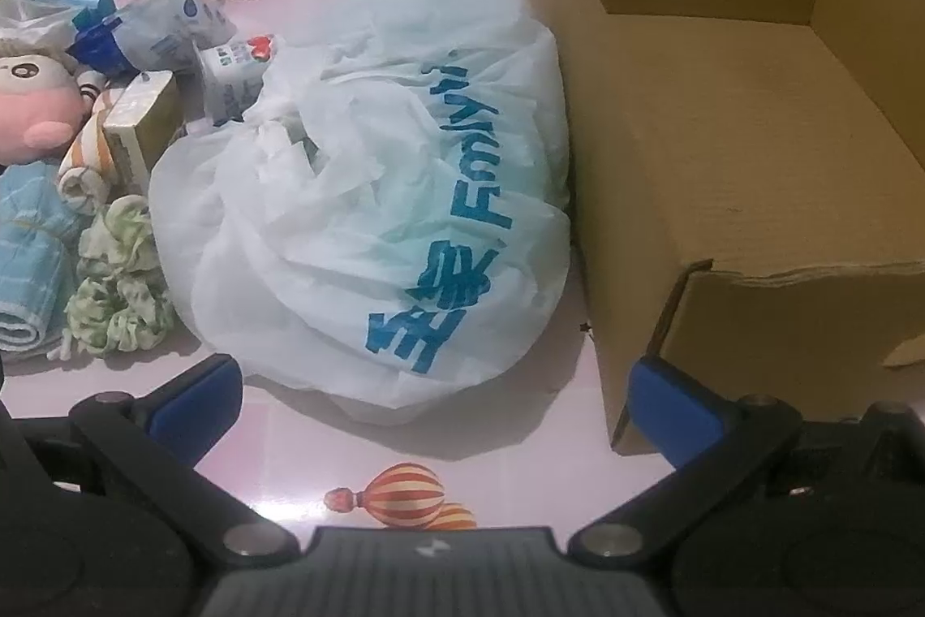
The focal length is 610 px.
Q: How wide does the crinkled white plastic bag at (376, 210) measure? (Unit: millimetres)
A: Looks like 181 mm.
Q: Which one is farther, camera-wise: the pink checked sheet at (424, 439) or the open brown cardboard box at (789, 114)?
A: The open brown cardboard box is further.
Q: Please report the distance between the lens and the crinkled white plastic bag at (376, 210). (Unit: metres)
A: The camera is 0.203 m from the crinkled white plastic bag at (376, 210).
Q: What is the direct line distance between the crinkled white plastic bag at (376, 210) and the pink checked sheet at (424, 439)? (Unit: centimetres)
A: Straight line: 9.6 cm.
